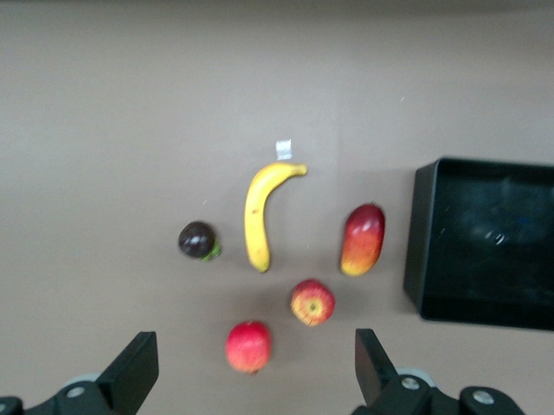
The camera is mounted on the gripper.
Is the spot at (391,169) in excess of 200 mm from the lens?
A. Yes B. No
A. Yes
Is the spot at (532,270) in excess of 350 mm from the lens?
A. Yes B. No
A. Yes
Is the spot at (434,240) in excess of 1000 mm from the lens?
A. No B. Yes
A. No
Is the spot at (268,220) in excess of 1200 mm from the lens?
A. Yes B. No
B. No
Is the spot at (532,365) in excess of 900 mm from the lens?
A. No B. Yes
A. No
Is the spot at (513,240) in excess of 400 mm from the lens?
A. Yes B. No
A. Yes
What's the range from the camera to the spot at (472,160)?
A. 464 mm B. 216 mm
A. 464 mm
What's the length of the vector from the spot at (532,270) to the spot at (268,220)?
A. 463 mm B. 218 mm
A. 463 mm
